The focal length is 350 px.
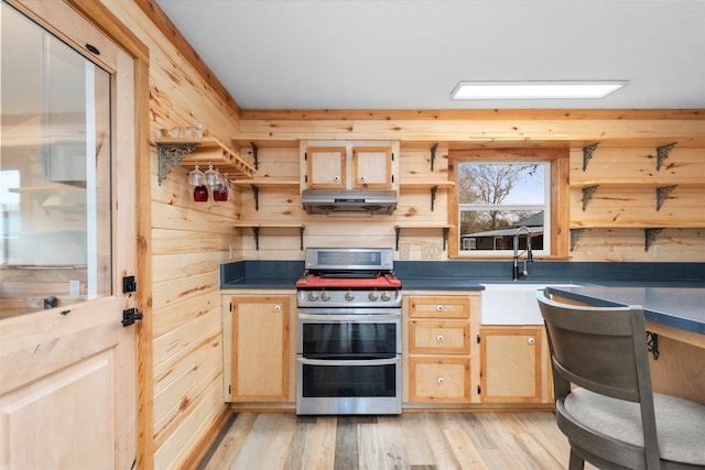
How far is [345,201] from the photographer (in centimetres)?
279

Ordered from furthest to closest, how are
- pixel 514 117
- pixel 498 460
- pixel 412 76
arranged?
pixel 514 117
pixel 412 76
pixel 498 460

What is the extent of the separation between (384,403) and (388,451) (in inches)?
15.3

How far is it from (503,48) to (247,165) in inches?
68.6

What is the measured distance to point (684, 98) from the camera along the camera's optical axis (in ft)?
9.27

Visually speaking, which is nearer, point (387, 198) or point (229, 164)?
point (229, 164)

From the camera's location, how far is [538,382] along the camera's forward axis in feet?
8.47

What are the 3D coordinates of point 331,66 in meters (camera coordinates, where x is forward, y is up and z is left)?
(2.31, 1.11, 0.14)

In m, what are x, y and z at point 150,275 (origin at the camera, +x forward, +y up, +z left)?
(1.62, -0.19, 0.93)

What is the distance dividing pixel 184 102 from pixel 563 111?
9.93 ft

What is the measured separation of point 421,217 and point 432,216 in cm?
10

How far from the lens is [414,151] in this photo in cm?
317

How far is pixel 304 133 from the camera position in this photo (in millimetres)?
3119

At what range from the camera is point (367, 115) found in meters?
3.11

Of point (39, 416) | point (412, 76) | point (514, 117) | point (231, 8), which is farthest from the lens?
point (514, 117)

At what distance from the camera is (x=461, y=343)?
2.59 metres

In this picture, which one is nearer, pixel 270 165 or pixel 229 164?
pixel 229 164

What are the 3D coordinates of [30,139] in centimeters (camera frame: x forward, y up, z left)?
(107, 29, 98)

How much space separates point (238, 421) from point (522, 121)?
11.0 ft

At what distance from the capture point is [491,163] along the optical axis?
10.8ft

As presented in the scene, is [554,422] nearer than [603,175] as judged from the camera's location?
Yes

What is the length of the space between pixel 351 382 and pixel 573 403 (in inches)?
63.8

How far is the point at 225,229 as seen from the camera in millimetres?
2691
